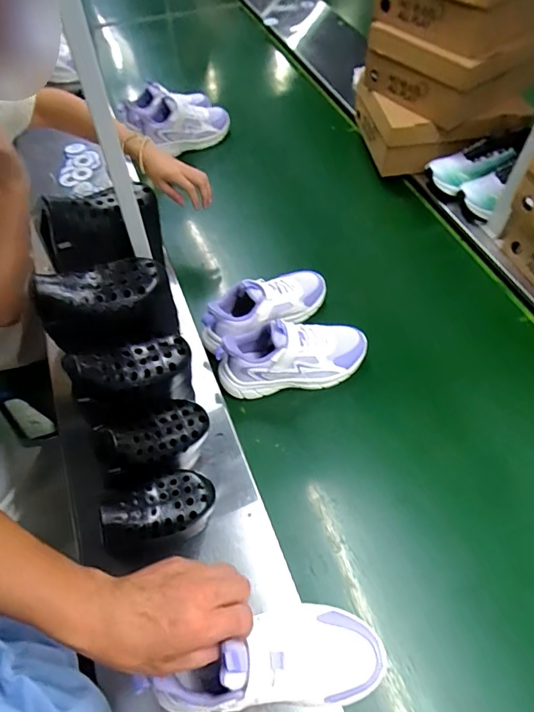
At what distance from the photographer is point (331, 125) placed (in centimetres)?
115.9

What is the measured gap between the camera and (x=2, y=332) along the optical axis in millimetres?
847

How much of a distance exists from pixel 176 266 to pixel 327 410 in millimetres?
472

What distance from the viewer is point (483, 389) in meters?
0.761

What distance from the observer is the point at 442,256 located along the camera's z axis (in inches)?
39.16

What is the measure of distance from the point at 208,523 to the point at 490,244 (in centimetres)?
76.0

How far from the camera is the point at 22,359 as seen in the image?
96.3 centimetres

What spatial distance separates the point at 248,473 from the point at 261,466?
4.0cm

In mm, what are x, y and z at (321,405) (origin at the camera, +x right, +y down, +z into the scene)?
(85, 78, 717)

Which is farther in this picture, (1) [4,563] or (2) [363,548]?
(2) [363,548]

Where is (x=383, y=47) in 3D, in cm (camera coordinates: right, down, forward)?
(22.4, -59.7, 88.8)

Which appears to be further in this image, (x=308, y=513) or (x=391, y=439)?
(x=391, y=439)

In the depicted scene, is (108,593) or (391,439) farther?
(391,439)

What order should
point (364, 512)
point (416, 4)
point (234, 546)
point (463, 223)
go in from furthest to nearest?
point (463, 223) > point (416, 4) > point (364, 512) > point (234, 546)

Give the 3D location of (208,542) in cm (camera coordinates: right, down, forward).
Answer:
(-7.4, 23.6, 57.9)

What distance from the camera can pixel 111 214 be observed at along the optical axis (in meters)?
0.595

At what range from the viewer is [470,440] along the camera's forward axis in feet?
2.316

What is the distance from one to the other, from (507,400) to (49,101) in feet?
2.888

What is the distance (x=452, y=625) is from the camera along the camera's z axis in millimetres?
567

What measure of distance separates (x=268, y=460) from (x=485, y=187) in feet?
2.149

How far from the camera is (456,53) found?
2.656ft

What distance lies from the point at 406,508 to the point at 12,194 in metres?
0.754

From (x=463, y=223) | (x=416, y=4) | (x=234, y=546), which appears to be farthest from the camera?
(x=463, y=223)
